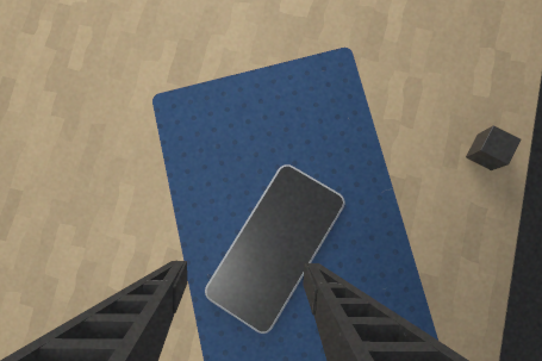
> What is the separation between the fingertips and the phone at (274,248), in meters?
0.207
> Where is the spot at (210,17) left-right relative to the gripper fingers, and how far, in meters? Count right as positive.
-0.041
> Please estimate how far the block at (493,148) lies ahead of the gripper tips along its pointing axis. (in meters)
0.192
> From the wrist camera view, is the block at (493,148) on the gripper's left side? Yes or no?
no
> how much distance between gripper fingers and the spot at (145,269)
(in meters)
0.248
